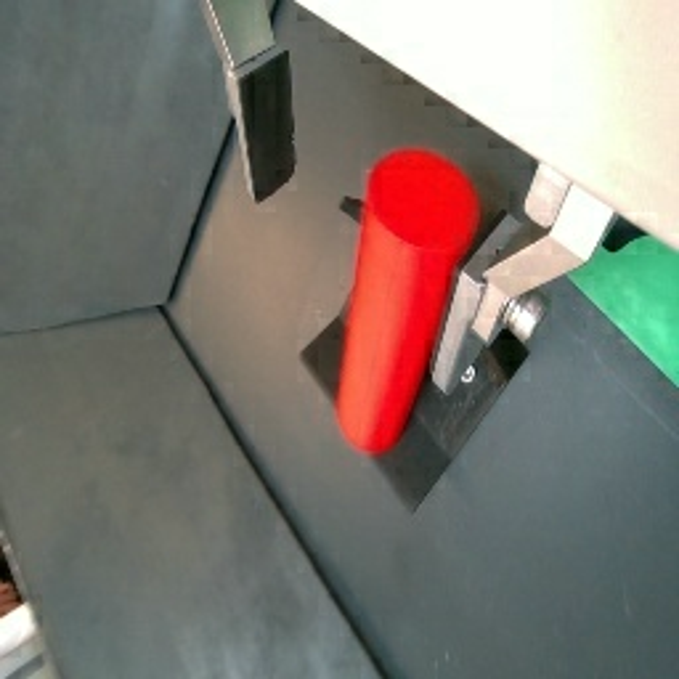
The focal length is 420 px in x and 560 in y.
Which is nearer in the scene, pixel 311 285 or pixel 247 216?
pixel 311 285

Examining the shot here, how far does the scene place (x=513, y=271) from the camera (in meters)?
0.10

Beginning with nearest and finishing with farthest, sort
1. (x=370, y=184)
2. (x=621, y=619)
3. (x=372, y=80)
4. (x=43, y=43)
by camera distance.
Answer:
1. (x=370, y=184)
2. (x=621, y=619)
3. (x=372, y=80)
4. (x=43, y=43)

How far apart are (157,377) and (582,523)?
0.39m

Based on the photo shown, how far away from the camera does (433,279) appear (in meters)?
0.18

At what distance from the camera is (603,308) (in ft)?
0.66

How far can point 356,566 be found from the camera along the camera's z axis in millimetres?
352

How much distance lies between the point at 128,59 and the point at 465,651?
0.45m

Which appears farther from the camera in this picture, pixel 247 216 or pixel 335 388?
pixel 247 216

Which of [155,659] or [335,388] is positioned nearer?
[335,388]

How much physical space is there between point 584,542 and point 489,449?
69 millimetres

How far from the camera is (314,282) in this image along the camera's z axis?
35.0cm

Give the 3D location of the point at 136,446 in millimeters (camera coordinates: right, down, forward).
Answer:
(-193, 80, 406)

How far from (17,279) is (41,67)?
17.1 centimetres

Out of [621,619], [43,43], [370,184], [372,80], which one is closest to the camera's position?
[370,184]

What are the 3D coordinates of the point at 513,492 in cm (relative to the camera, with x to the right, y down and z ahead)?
(12.3, 7.7, 27.8)

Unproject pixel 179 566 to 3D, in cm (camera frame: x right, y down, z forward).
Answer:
(-13.7, 15.2, 36.8)

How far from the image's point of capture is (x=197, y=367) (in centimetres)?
43.9

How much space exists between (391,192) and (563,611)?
23.8 centimetres

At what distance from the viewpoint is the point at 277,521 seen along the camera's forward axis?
0.38 metres

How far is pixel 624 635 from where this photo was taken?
0.25 metres

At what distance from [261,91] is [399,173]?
0.225ft

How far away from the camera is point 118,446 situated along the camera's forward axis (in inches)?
16.01
